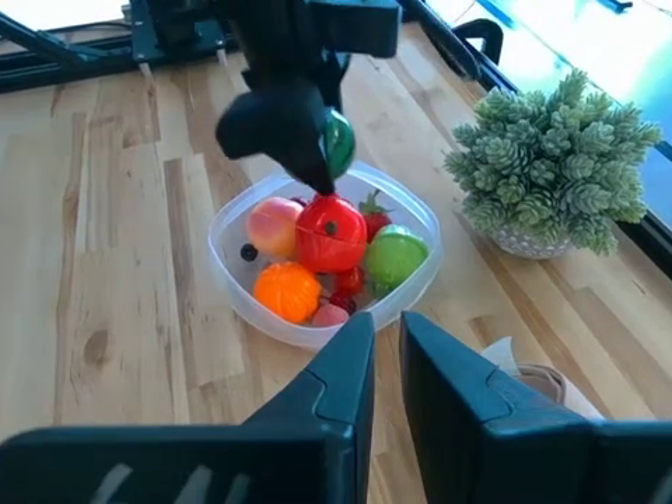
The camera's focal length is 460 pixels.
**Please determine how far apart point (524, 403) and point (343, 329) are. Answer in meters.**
0.039 meters

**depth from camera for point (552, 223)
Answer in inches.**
13.7 inches

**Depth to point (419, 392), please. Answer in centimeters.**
8.6 centimeters

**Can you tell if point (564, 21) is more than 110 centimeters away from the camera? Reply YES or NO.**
YES

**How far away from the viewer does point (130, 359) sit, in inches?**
14.5 inches

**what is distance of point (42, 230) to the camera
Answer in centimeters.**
47.0 centimeters

